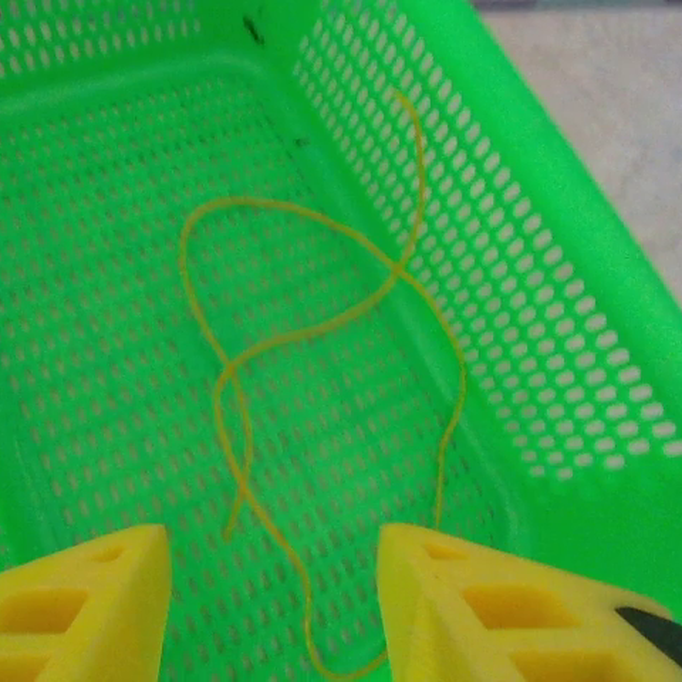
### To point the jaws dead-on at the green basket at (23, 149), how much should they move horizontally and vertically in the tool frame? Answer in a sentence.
Shift 118 mm left and 39 mm up.

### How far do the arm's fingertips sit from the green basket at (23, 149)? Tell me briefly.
Something like 245 mm.

